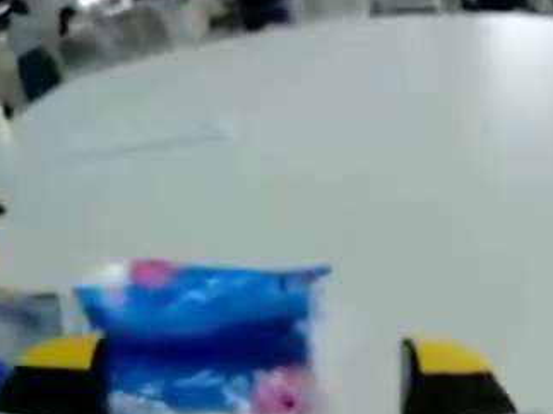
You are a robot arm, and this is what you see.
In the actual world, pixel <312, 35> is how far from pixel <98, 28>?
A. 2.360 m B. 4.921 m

A.

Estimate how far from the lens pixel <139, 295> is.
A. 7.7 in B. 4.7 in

A.

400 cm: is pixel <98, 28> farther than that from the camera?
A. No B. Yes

A.

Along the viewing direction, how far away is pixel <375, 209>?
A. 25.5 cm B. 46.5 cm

A.

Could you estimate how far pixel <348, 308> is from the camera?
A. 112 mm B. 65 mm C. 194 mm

C.

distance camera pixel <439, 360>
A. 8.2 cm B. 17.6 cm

A.

